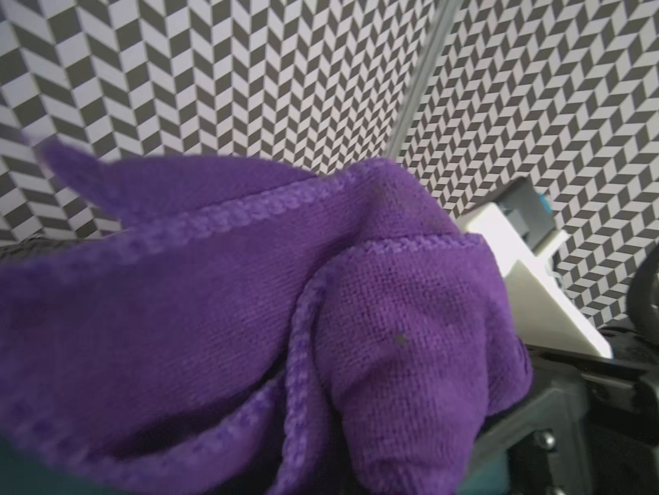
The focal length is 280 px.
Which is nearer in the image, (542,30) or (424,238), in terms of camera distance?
(424,238)

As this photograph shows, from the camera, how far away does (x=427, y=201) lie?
75 mm

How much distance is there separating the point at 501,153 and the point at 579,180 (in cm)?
15.6

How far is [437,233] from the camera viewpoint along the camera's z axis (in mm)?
71

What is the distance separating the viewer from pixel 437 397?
5.9 cm

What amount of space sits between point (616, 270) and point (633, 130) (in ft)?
0.817

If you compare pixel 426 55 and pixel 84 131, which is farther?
pixel 426 55

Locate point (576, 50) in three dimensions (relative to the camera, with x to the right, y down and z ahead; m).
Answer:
(0.436, -0.328, 0.445)

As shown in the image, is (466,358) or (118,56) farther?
(118,56)

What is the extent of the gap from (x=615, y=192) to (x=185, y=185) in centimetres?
69.5

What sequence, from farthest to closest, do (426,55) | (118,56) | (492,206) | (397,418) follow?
1. (426,55)
2. (118,56)
3. (492,206)
4. (397,418)

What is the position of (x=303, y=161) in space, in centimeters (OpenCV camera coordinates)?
(-5.3, -18.2, 64.0)

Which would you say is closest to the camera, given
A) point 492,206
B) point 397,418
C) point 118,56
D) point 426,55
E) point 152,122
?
point 397,418

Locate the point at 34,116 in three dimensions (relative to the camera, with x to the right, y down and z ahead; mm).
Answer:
(-317, -132, 346)

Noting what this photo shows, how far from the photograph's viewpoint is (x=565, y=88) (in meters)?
0.471

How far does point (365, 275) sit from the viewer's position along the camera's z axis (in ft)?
0.214

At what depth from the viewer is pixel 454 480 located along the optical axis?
0.185 feet

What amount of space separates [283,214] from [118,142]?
447mm

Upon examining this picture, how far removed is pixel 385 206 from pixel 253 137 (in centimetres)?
50.4

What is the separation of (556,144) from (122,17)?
693mm

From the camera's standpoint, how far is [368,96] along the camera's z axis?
0.624m

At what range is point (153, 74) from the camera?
37.7 centimetres

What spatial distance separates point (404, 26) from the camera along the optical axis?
1.813 feet
